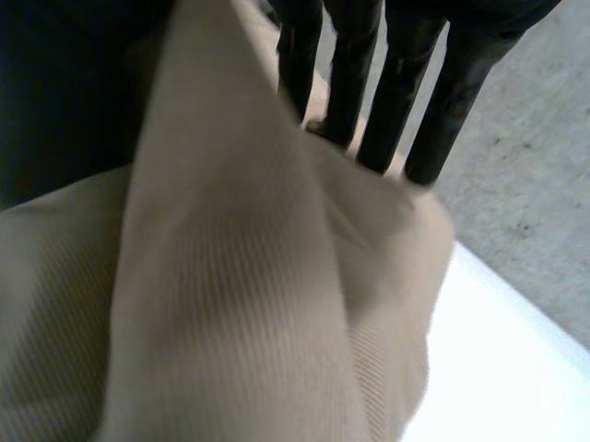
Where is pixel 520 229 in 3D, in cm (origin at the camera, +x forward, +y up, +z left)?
(52.5, -1.7, -33.3)

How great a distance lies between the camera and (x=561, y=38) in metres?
0.495

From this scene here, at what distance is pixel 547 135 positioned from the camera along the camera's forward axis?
0.505m

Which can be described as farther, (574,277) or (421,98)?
(421,98)

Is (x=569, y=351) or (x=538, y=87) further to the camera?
(x=538, y=87)

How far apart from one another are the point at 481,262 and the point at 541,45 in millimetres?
320

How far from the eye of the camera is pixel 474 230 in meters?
0.559

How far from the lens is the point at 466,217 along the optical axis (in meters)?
0.564

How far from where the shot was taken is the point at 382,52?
633 millimetres

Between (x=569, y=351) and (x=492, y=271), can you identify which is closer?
(x=569, y=351)

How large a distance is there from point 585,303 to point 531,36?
38.0 centimetres

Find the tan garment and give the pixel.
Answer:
(230, 304)

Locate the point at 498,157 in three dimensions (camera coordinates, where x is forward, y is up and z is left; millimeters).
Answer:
(539, 91, -308)

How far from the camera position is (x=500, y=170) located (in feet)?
1.764

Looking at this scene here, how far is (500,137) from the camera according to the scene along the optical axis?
0.537m

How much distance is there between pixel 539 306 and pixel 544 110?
0.912 ft

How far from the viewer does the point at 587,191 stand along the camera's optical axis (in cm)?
48.1

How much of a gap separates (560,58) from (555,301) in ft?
1.107
